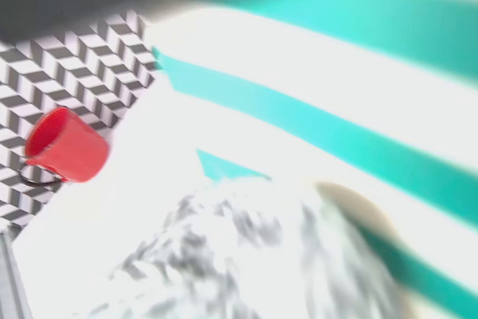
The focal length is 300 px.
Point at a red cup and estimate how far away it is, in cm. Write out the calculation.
Pixel: (67, 147)
Edges: (30, 131), (87, 180)
Span in pixels = sqrt((87 - 30)**2 + (180 - 131)**2) = 75 px
Actual span ~ 11.4 cm
Distance = focal length * actual span / span in pixels = 300 * 11.4 / 75 = 45.6 cm
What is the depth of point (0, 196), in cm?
50.0
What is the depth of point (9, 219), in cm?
52.0
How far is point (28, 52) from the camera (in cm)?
45.9
